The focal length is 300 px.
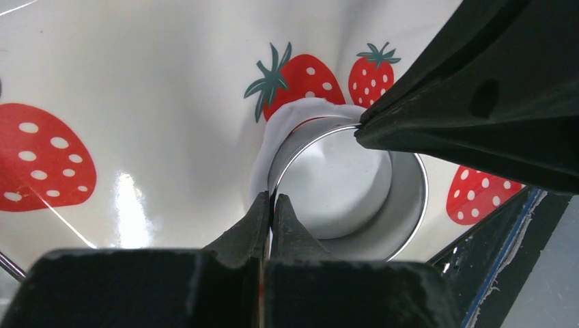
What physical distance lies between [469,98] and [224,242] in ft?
0.242

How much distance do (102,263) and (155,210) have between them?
14.5 centimetres

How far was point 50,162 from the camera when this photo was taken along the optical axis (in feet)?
0.474

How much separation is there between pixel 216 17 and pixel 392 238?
15.3 cm

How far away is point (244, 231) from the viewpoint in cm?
9.3

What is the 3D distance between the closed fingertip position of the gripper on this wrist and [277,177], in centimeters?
1.2

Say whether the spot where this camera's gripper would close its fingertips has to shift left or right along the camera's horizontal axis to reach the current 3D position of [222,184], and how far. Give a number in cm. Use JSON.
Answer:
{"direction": "left", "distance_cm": 3.3}

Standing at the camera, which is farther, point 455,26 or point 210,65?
point 210,65

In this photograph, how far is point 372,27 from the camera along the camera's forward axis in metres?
0.174

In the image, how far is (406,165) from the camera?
0.165m

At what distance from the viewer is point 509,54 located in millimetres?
58

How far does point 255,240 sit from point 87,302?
0.058m

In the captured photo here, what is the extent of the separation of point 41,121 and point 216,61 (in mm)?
88

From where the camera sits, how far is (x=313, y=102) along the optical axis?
16.7 cm

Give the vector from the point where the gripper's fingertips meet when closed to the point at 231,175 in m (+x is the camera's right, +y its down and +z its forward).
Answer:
(-0.027, -0.011, 0.025)

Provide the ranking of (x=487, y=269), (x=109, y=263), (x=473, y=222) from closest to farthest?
(x=109, y=263) → (x=473, y=222) → (x=487, y=269)

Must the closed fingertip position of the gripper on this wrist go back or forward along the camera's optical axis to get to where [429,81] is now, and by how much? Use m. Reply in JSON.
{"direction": "back", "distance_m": 0.058}

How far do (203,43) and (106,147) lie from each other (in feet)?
0.239

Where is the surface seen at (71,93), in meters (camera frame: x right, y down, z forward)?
(-0.103, -0.034, 0.139)

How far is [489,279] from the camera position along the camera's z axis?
285mm

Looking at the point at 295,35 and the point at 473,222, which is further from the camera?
the point at 473,222

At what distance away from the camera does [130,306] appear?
0.030 m

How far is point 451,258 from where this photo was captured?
262mm

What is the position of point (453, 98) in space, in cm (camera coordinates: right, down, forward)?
(4.3, -1.8, 7.6)

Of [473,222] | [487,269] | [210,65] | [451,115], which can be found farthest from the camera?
[487,269]

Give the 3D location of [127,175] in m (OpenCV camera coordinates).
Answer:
(-0.086, 0.005, 0.157)

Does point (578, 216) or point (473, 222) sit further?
point (578, 216)
